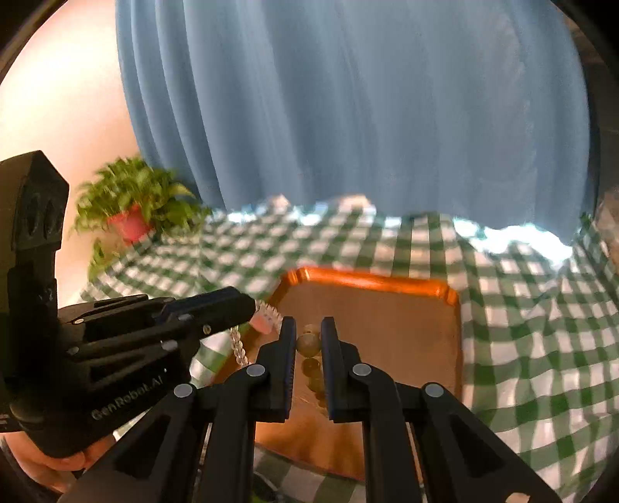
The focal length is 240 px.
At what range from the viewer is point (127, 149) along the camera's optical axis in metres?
0.614

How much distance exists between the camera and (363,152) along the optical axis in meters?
0.429

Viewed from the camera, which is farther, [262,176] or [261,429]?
[262,176]

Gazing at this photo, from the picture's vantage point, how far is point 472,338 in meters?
0.213

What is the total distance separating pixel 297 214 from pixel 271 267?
212mm

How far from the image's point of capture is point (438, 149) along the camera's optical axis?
32.2 centimetres

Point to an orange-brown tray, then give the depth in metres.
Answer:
(371, 280), 0.324 metres

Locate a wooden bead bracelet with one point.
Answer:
(308, 344)

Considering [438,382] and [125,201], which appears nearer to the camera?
[438,382]

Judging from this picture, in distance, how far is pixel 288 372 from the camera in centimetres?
7.7

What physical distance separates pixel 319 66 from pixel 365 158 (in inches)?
8.60

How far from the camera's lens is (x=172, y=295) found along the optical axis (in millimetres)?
396

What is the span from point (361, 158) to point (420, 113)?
16.6cm

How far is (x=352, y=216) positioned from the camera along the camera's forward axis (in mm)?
510

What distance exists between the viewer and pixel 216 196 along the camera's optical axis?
0.623 metres

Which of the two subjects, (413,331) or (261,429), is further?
(413,331)

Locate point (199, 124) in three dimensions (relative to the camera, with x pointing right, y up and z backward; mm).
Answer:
(-289, 367, -507)

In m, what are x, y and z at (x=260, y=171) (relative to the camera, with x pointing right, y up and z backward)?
(-0.125, 0.237, -0.575)

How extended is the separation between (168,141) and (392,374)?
0.793 m

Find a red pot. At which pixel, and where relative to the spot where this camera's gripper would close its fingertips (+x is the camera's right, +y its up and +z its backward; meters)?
(129, 225), offset (-0.510, 0.142, -0.399)
